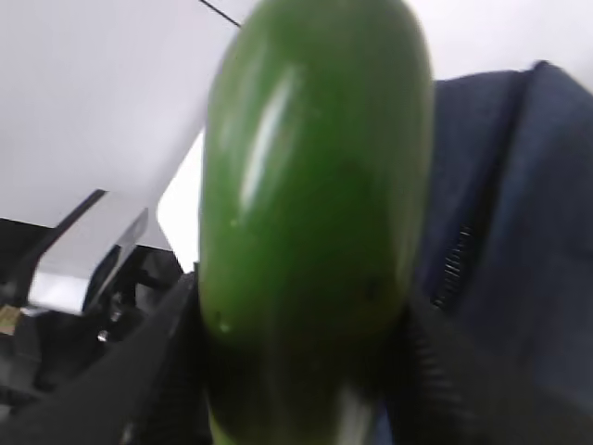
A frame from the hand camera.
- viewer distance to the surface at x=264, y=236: 7.3 cm
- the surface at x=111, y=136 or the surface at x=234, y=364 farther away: The surface at x=111, y=136
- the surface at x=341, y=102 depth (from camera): 6.8 cm
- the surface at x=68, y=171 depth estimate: 72.2 cm
